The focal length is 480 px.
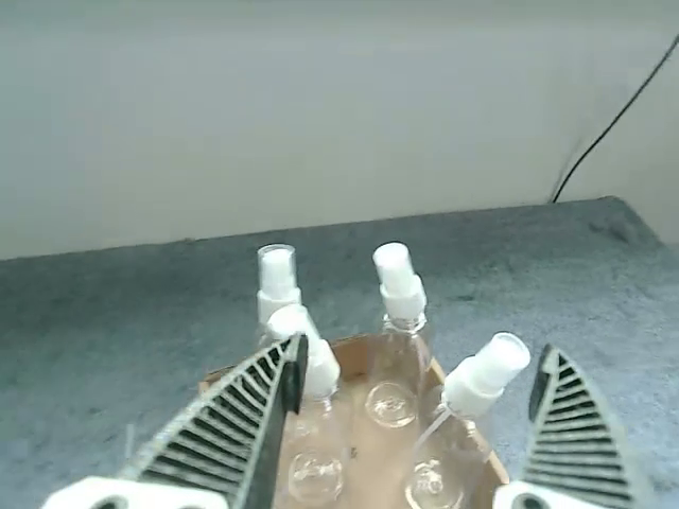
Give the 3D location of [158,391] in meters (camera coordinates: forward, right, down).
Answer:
(0.353, -0.142, 0.101)

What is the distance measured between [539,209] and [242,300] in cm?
35.7

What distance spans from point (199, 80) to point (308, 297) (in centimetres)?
20.4

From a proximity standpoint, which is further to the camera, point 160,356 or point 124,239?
point 124,239

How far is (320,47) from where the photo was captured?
39.5cm

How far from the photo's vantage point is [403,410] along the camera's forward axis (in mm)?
348

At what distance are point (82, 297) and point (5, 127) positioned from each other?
150 mm

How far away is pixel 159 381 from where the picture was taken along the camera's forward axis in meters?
0.360

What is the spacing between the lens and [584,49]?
447 millimetres

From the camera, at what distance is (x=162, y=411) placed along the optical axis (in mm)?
340

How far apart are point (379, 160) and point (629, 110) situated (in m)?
0.271

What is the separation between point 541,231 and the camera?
52.6cm

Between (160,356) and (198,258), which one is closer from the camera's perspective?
(160,356)

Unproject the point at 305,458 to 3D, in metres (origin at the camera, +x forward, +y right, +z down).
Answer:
(0.313, -0.030, 0.133)

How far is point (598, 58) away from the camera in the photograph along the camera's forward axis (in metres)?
0.457

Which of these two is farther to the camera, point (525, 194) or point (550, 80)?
point (525, 194)

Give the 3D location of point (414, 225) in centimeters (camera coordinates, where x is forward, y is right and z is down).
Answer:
(52.8, 6.9, -3.3)

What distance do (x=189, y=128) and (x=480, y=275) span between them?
30.0 cm

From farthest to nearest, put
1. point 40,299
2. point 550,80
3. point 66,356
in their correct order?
point 550,80 > point 40,299 > point 66,356

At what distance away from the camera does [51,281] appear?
435 millimetres

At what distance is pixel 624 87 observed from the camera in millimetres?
483

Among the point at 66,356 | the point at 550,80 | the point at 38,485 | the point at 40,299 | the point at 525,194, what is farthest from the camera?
the point at 525,194

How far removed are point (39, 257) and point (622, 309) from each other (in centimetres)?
54.8
